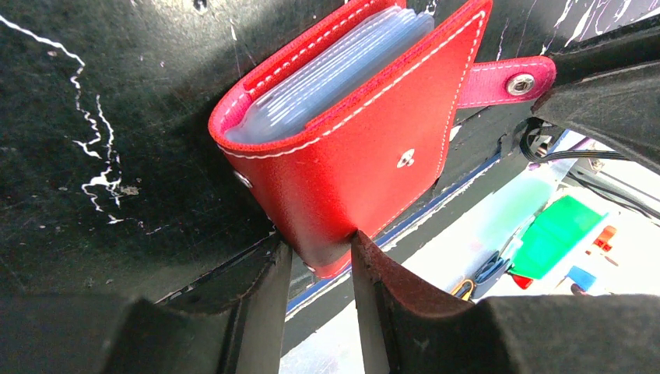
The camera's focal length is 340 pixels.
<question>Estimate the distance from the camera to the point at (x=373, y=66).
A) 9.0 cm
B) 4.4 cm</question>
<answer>A</answer>
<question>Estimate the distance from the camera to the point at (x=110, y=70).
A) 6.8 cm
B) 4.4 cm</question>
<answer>A</answer>
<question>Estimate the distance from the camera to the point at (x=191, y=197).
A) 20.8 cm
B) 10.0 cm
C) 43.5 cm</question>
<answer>B</answer>
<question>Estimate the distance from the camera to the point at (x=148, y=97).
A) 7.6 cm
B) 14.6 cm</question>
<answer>A</answer>
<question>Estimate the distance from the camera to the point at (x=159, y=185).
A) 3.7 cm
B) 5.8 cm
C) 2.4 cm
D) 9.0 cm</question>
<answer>D</answer>
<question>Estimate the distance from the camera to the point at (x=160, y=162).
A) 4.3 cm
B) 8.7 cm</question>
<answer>B</answer>
